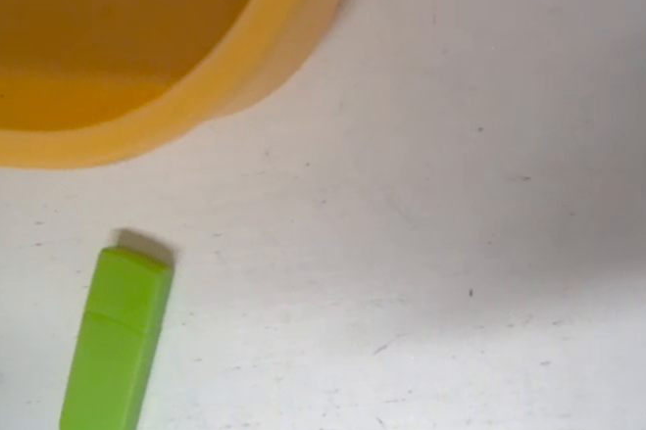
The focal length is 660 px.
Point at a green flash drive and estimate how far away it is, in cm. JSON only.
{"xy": [123, 319], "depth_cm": 17.0}
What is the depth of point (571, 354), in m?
0.165
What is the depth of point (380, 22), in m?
0.156
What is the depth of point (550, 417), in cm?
16.8
